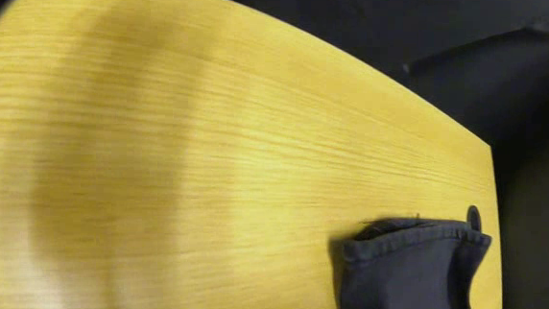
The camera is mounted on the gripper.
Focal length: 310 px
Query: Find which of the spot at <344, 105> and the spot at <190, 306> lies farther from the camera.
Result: spot at <344, 105>
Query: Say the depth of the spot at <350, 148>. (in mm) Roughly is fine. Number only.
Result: 210
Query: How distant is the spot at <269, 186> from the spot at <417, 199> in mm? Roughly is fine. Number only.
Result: 153
